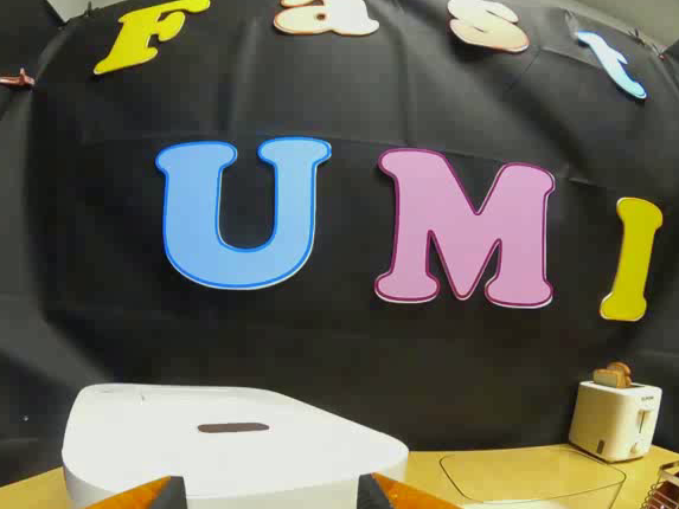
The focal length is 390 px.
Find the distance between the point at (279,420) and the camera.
28.8 cm.
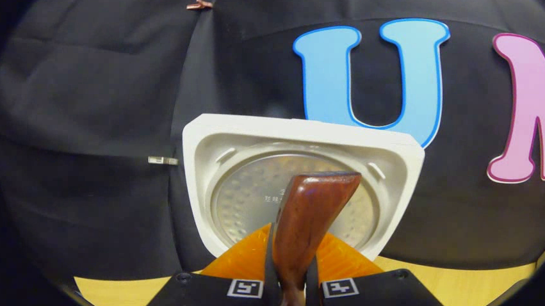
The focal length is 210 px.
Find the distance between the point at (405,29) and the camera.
23.5 cm.
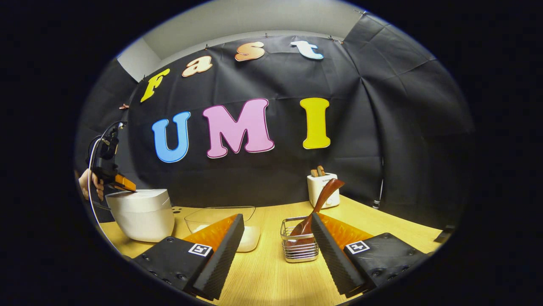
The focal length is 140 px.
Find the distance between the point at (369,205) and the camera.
66.3 cm.
